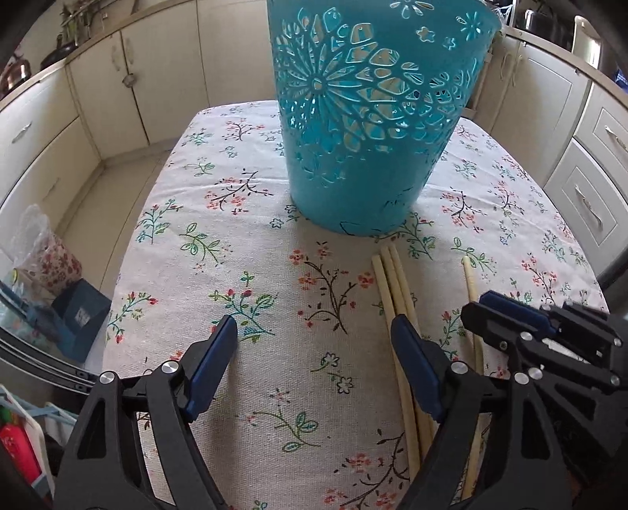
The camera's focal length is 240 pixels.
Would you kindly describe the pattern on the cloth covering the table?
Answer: Small flowers and leafy sprigs
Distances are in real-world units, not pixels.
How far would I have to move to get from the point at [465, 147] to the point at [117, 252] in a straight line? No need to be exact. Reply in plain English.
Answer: It's about 99 cm.
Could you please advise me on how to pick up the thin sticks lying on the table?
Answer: Grip each stick gently around its middle so that it stays balanced and doesn't snap.
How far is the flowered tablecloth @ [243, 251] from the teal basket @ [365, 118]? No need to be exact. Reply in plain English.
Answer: roughly 11 cm
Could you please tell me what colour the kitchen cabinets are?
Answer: White or off-white
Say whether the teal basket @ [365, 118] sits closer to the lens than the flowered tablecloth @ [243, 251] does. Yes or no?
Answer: Yes
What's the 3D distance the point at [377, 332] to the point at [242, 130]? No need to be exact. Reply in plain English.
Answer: Straight line: 26 cm.
